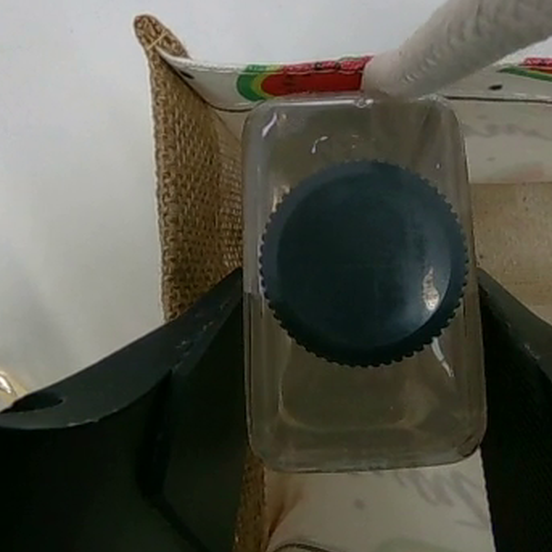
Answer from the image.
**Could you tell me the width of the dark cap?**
Maybe 3.6 cm.

